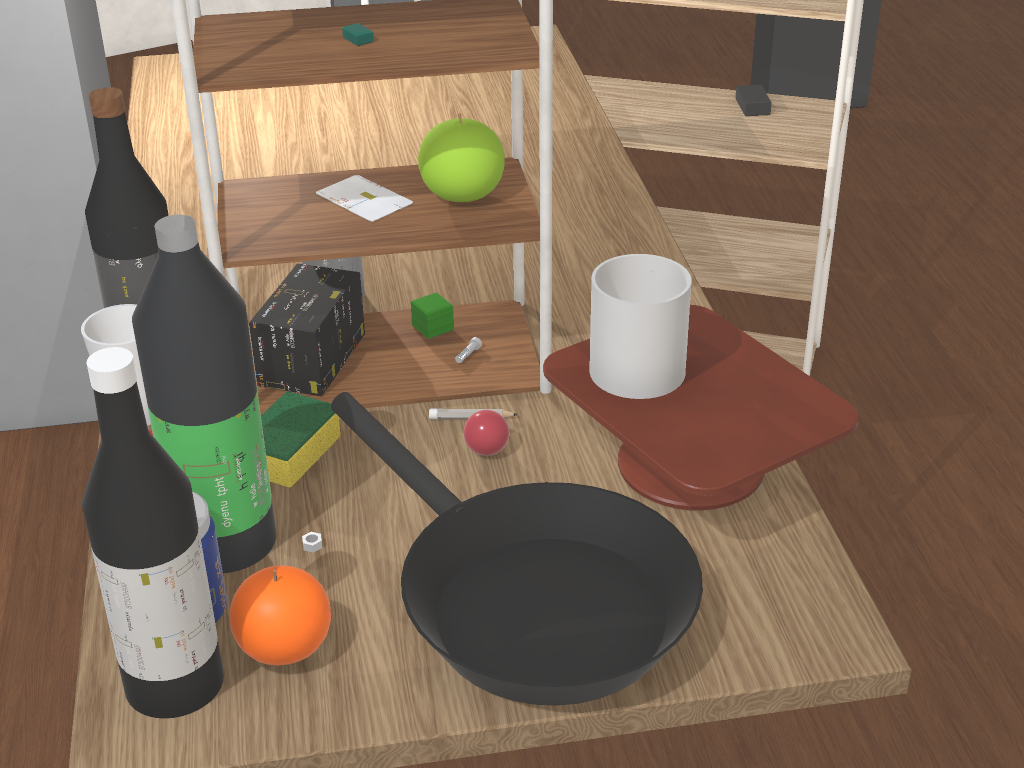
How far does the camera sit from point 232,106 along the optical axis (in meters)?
2.04

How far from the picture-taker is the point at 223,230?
138.1cm

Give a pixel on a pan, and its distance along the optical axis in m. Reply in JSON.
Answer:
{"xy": [540, 581], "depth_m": 1.229}

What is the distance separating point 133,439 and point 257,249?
38.9 centimetres

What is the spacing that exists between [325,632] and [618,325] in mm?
359

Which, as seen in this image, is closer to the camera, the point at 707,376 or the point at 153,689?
the point at 153,689

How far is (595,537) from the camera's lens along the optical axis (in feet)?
4.15

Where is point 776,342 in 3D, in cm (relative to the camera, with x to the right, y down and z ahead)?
(53.1, -8.3, 295.7)

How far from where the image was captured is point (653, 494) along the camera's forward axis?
51.81 inches

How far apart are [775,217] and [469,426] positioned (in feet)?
7.20

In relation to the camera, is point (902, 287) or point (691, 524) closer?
point (691, 524)

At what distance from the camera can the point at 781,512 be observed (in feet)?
4.28

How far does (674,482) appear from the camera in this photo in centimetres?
121.1

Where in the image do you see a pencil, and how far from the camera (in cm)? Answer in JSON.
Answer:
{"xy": [462, 413], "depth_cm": 142.0}

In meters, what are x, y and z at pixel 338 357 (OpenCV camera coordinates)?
(-0.174, -0.027, 1.478)

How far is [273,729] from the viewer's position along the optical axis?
3.624 feet

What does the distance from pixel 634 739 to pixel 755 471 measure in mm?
1010

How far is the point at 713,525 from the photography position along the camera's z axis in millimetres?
1292

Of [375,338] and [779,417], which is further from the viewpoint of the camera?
[375,338]
